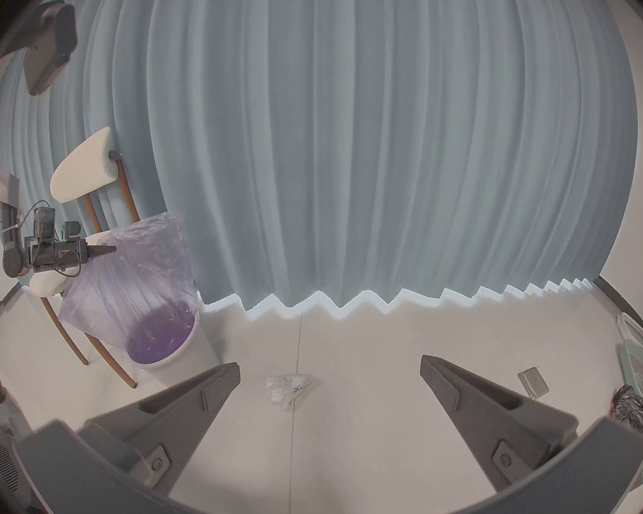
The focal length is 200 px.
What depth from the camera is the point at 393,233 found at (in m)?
0.635

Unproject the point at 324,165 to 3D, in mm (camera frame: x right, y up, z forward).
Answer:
(8, 269, 553)

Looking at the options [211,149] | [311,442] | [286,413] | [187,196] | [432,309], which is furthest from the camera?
[432,309]

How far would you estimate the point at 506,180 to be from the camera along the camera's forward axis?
0.505m

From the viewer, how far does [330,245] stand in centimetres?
66.7

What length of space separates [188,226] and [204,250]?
113 mm

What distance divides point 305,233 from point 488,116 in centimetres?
71.6

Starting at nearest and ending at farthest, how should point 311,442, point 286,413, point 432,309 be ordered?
point 311,442, point 286,413, point 432,309

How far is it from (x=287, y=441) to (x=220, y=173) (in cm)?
77.9

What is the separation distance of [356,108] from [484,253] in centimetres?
70.1

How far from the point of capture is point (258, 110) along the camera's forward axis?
450 millimetres

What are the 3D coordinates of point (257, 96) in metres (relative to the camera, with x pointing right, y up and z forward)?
(-0.172, 0.423, 0.430)

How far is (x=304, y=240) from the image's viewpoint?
26.85 inches

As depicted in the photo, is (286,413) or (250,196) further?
(250,196)

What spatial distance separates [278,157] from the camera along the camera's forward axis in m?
0.517

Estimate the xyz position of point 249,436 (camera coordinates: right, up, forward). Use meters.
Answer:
(-0.196, -0.467, 0.385)

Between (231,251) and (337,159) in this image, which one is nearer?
(337,159)

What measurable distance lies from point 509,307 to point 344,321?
2.636ft

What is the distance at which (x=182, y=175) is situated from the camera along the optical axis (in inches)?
22.17

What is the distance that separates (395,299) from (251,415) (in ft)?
2.266

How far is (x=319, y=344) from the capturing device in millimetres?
649

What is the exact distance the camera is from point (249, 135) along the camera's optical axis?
0.528 metres

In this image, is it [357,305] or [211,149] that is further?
[357,305]
